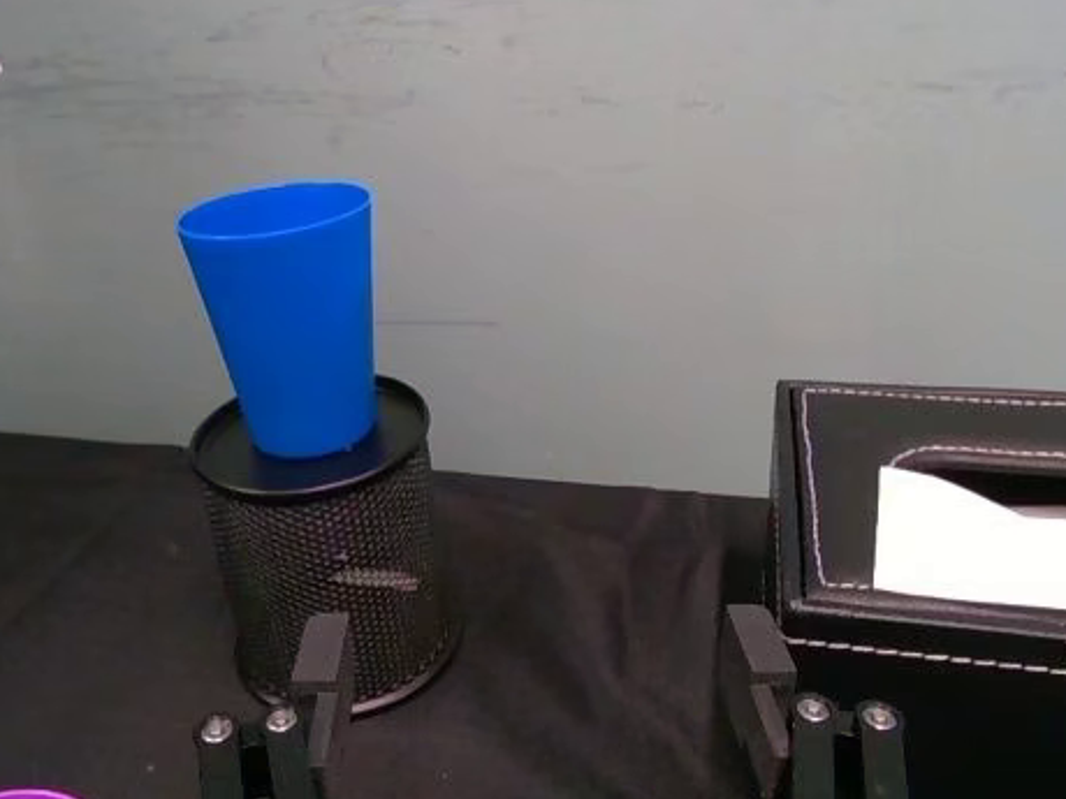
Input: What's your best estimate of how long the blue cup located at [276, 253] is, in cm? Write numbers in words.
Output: nine centimetres
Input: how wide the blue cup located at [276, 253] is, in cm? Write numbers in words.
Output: five centimetres
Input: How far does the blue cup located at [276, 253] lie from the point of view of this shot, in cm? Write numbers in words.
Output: twenty-seven centimetres
